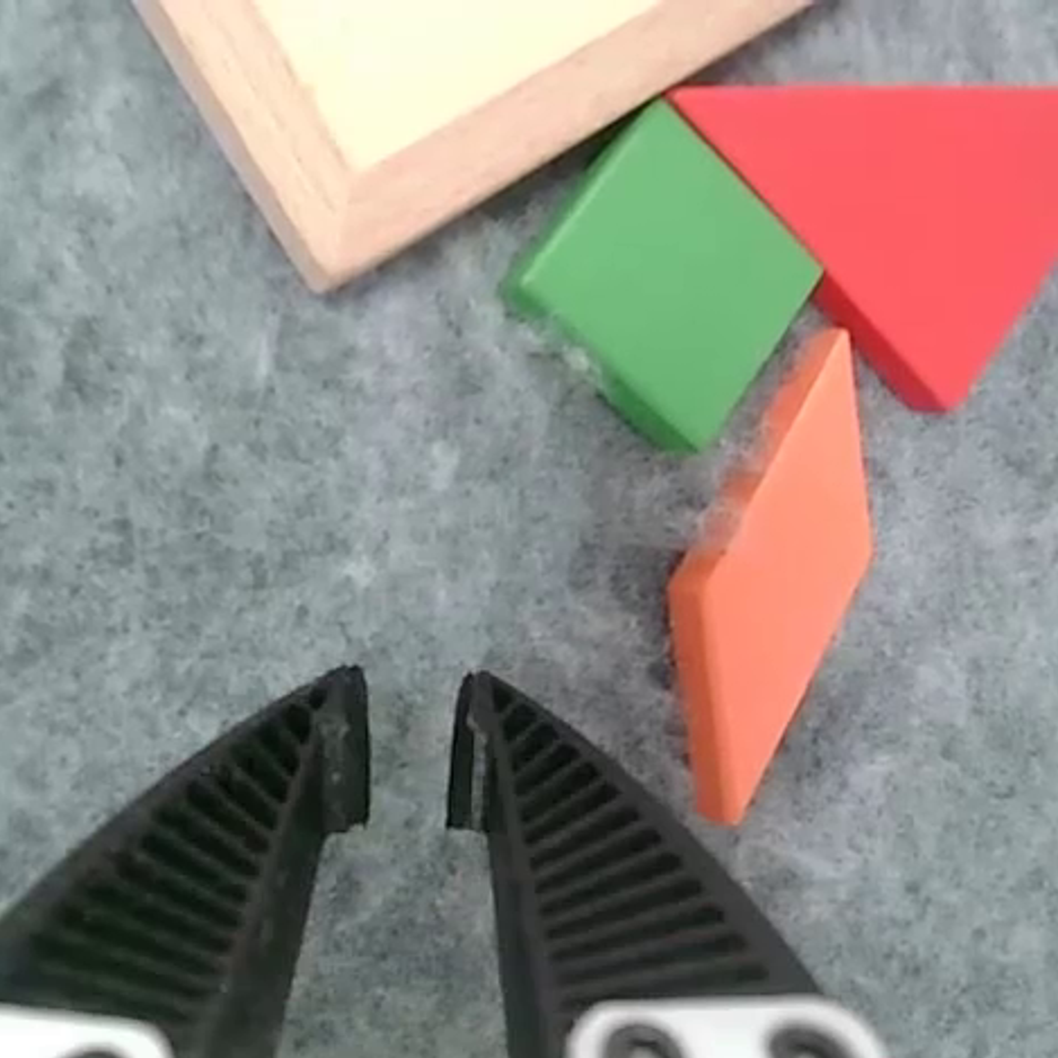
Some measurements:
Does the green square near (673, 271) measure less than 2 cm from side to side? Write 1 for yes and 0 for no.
0
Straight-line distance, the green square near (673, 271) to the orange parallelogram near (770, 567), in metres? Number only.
0.042
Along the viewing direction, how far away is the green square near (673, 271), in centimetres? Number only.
13.3
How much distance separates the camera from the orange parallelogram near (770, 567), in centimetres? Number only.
14.1
